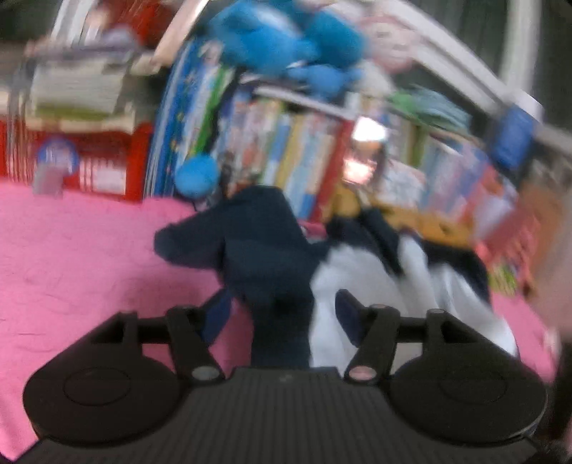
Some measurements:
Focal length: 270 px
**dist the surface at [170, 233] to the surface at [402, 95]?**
Estimated: 608 millimeters.

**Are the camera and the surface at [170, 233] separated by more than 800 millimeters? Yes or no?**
No

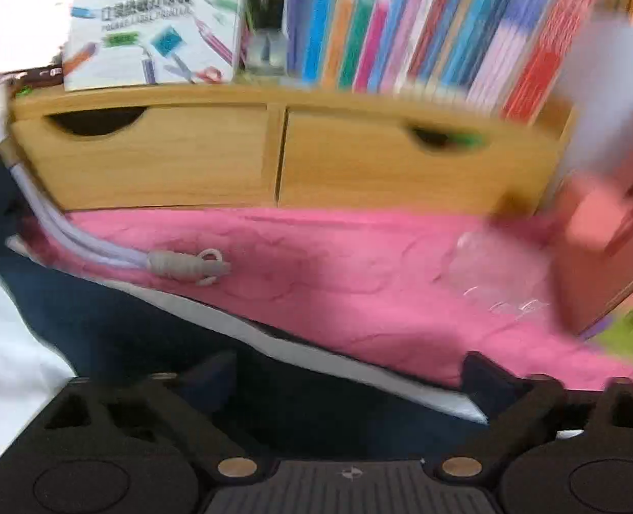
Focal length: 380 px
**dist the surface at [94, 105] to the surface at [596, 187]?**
Estimated: 323 millimeters.

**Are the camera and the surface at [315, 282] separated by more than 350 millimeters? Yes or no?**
No

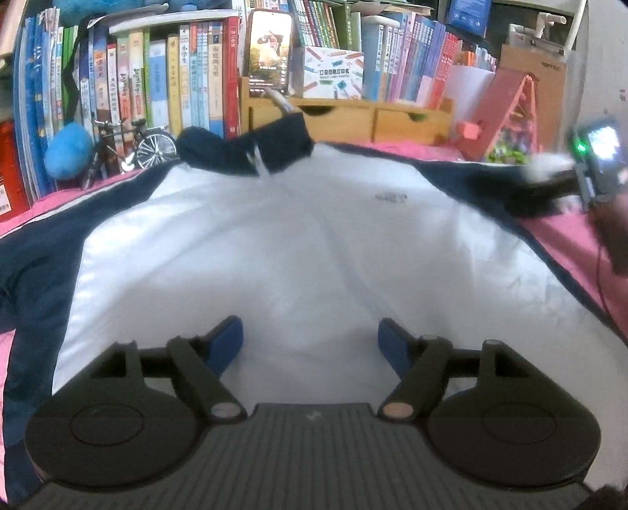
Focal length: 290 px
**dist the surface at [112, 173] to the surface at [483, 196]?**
Estimated: 497 millimeters.

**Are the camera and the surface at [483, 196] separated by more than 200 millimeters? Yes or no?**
Yes

